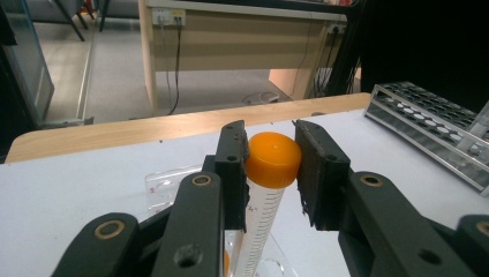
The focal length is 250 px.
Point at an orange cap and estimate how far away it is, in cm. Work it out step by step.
Location: (273, 159)
Opposite edges: (249, 156), (299, 164)
Span in pixels = √((299 - 249)² + (164 - 156)²) = 51 px
Real span ≈ 2.0 cm
Depth = focal length × real span / span in pixels = 250 × 2.0 / 51 = 9.8 cm
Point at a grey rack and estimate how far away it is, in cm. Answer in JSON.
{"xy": [430, 120], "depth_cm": 44.6}
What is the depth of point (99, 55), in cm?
243.7
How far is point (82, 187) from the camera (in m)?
0.291
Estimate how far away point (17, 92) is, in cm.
106.9
